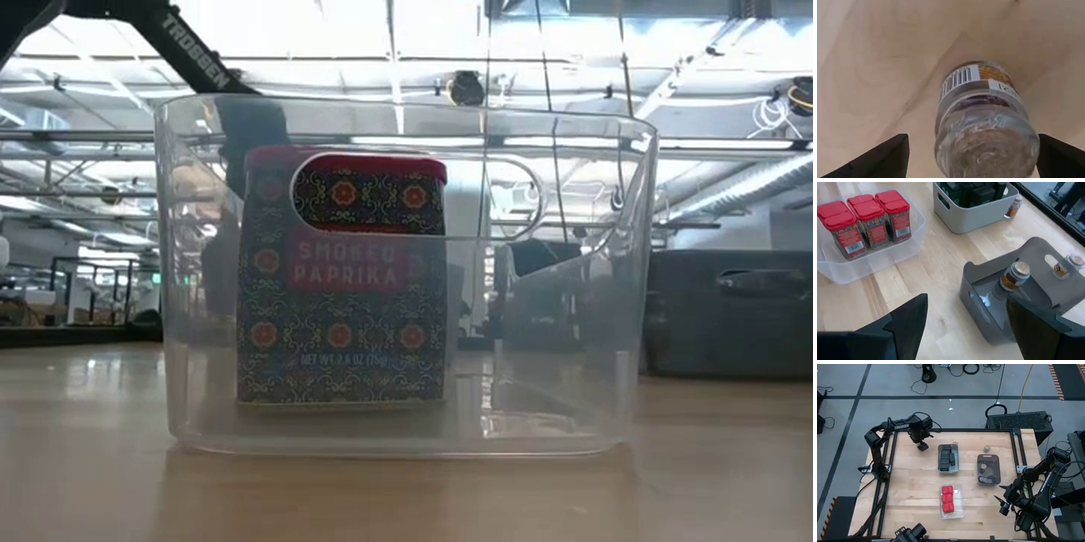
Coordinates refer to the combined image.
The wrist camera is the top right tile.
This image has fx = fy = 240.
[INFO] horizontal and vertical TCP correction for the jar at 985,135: right 1 millimeter / up 21 millimeters
